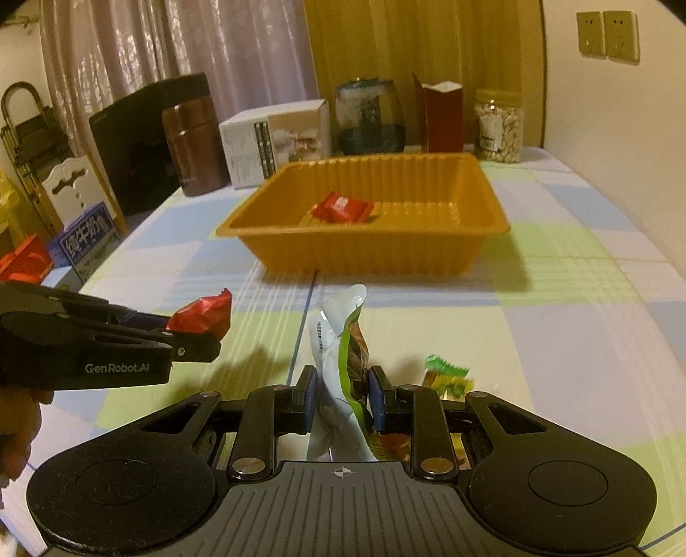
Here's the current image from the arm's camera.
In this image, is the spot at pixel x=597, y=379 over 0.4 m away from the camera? nope
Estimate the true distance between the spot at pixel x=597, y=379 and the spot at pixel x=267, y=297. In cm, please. 30.4 cm
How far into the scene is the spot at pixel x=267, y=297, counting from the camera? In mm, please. 313 mm
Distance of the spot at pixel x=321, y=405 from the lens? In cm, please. 12.6 cm
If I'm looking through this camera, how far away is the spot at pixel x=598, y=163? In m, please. 0.396 m
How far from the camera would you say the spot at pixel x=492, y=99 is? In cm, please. 45.5 cm
